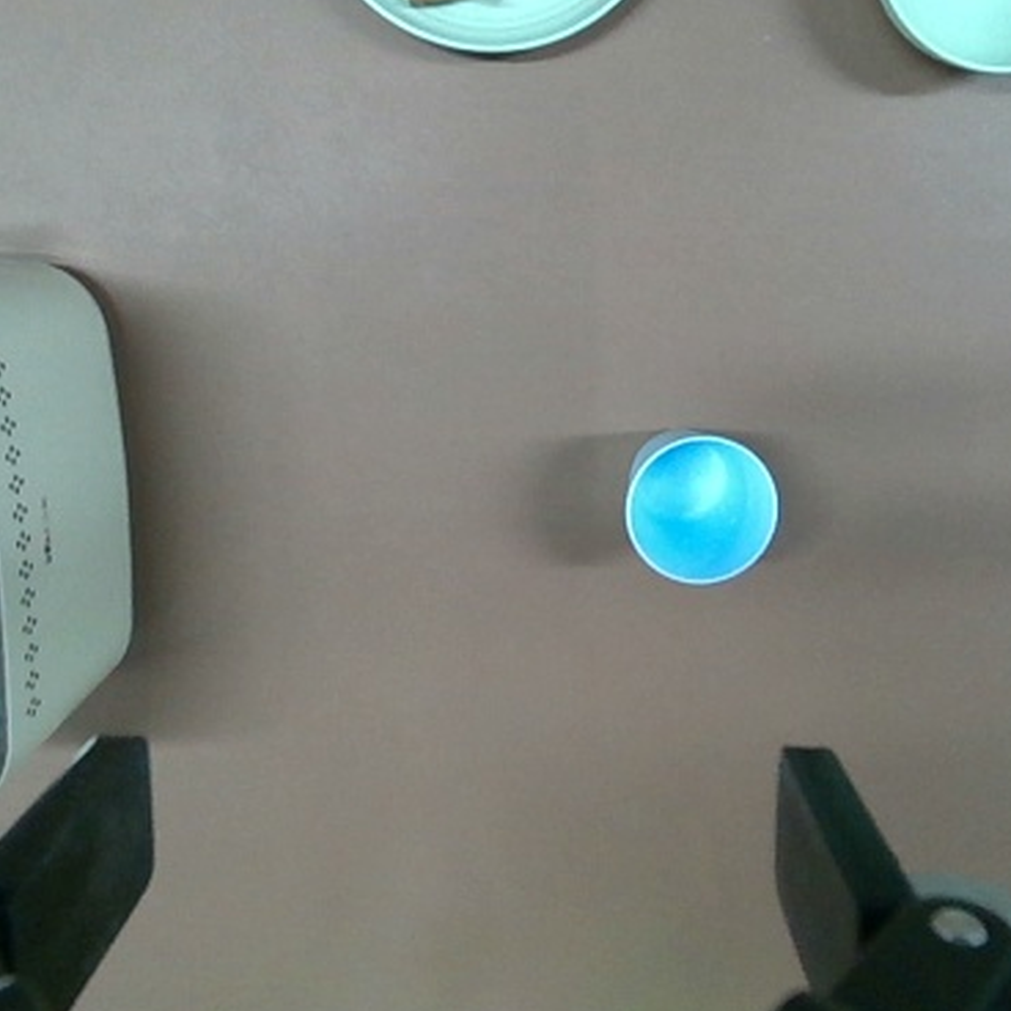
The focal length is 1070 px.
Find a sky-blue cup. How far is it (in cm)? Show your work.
Position in the image: (704, 506)
Edge pixels: (627, 508), (776, 508)
Size in the image = 776 - 627 = 149 px
Real size ~ 8.5 cm
Depth = focal length * real size / size in the image = 1070 * 8.5 / 149 = 61.0 cm
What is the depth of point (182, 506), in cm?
62.5
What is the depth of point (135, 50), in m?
0.59
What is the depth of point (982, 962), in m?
0.10
